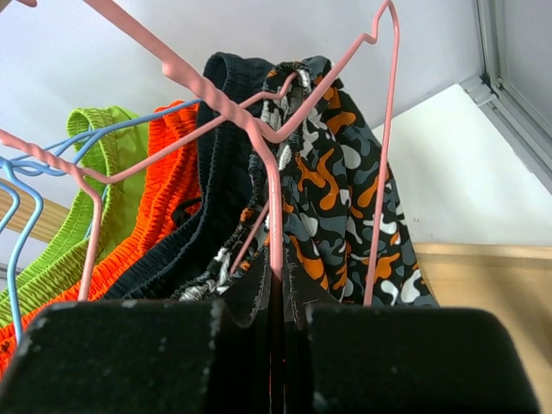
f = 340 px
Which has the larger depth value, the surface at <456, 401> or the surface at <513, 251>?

the surface at <513, 251>

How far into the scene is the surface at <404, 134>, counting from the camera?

66.9 centimeters

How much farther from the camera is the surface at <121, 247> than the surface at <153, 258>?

5.7 centimeters

